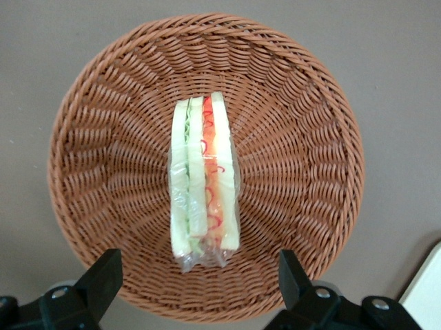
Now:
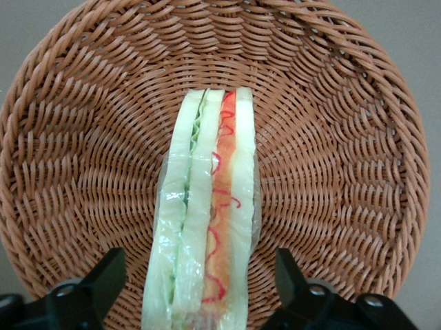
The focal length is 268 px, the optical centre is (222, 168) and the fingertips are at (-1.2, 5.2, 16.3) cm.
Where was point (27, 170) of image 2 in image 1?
[72, 180]
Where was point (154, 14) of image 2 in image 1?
[144, 53]
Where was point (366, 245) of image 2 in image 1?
[330, 190]
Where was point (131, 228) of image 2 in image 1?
[153, 213]
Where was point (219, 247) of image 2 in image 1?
[214, 198]
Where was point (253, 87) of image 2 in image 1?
[224, 90]
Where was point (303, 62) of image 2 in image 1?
[256, 66]
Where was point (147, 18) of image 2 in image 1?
[139, 57]
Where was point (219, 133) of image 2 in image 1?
[203, 126]
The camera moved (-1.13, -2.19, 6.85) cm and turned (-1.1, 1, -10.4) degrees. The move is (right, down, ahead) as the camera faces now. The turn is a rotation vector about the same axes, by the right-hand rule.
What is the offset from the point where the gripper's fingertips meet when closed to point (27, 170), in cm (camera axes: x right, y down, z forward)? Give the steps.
Match in image 1: (72, 180)
Lens distortion: small
Corrected for the turn = (72, 180) rotated by (1.1, -1, 10.4) degrees = (67, 147)
Shift in x = 67 - 27 = 40 px
Pixels from centre = 67 - 222 = -155 px
Depth = (focal length · move right - pixels from centre · move ahead) / shift = (268 · (-1.13) - (-155) · 6.85) / 40 = (-302.84 - (-1061.75)) / 40 = 758.91 / 40 = 19.0 cm
Right of the camera ≈ -14.0 cm
Down from the camera ≈ 0.1 cm
From the fingertips = (right, down, depth) - fingertips = (-14.0, 0.1, 19.0) - (-1.2, 5.2, 16.3) = (-12.8, -5.1, 2.7) cm
Between the fingers? no
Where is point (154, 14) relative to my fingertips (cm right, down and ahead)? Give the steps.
Match in image 1: (144, 53)
Lens distortion: small
Corrected for the turn = (144, 53) rotated by (1.1, -1, 10.4) degrees = (161, 34)
Shift in y = 34 - 14 = 20 px
Pixels from centre = 34 - 168 = -134 px
Depth = (focal length · move down - pixels from centre · move ahead) / shift = (268 · (-2.19) - (-134) · 6.85) / 20 = (-586.92 - (-917.9)) / 20 = 330.98 / 20 = 16.5 cm
Right of the camera ≈ -4.2 cm
Down from the camera ≈ -9.6 cm
From the fingertips = (right, down, depth) - fingertips = (-4.2, -9.6, 16.5) - (-1.2, 5.2, 16.3) = (-3.0, -14.8, 0.2) cm
Between the fingers? no
